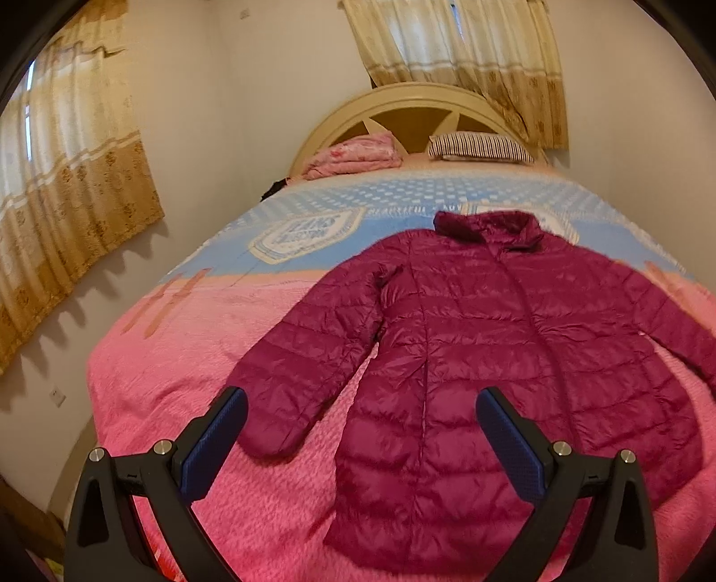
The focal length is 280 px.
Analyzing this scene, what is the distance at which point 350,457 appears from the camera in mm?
217

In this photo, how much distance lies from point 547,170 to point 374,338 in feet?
5.009

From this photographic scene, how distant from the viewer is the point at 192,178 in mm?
1528

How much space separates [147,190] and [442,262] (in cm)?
168.0

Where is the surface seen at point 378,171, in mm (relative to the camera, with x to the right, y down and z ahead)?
(89, -729, 1332)

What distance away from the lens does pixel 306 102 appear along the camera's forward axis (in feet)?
5.274

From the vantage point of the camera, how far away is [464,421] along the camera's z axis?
227mm

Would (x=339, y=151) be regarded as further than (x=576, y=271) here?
Yes

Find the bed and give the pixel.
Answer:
(188, 381)

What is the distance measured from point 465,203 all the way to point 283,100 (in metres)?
1.796

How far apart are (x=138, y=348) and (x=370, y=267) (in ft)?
1.617

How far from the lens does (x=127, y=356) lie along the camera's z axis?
0.408 m

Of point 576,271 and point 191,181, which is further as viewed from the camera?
point 191,181

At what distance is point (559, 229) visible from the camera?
54.9cm

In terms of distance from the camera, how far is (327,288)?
432 mm

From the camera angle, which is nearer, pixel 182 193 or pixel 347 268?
pixel 347 268

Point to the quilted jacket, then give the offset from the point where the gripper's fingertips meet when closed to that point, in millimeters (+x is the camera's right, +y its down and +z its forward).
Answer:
(515, 349), offset (173, 11, 143)

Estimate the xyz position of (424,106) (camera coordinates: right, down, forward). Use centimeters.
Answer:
(42.0, -135.4, 144.5)

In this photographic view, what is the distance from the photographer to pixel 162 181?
4.216ft

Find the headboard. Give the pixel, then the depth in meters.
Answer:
(403, 103), 1.466 meters
